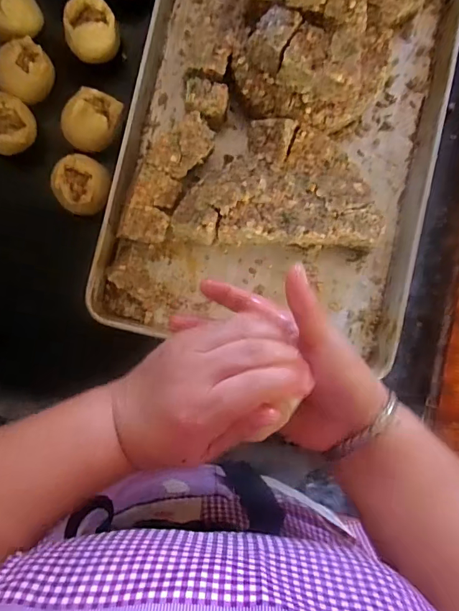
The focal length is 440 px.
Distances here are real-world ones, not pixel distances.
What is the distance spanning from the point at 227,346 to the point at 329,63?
0.42 m

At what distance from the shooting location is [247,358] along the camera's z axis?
0.26 metres

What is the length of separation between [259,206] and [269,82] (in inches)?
6.43

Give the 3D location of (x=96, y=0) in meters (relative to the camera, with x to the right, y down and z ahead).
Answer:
(-0.178, -0.405, 0.575)

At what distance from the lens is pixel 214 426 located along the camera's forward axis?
0.26 meters

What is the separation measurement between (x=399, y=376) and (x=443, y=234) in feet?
0.70

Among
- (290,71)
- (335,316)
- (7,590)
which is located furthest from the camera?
(335,316)

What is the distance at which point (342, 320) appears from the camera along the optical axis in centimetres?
60.1

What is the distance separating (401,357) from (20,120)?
2.033 ft

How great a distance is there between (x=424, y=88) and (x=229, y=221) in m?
0.34

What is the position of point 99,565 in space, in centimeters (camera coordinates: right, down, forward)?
(-6.7, 13.3, 21.8)

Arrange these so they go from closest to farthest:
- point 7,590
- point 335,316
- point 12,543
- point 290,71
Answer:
point 7,590, point 12,543, point 290,71, point 335,316

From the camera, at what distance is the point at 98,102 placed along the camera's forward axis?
57.2 centimetres

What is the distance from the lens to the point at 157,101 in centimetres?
61.2

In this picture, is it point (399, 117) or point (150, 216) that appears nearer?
point (150, 216)

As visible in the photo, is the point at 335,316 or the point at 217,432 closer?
the point at 217,432

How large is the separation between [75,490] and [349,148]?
55.9cm

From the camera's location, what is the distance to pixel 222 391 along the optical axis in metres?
0.25

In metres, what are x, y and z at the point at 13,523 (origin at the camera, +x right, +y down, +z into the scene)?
(-0.133, 0.134, 0.262)

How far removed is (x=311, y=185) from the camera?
565 mm

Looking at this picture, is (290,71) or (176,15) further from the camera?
(176,15)

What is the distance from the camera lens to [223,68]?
575 mm

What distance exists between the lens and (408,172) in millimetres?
622
